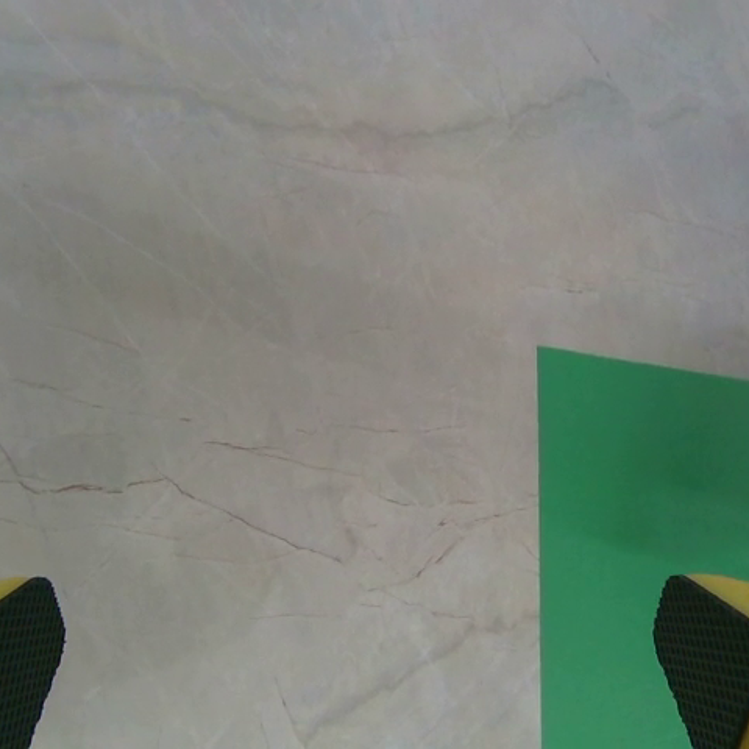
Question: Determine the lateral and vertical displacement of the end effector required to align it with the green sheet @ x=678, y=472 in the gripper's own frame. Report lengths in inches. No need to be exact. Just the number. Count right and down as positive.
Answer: (5, 3)

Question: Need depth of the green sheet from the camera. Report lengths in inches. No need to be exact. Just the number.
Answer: 10

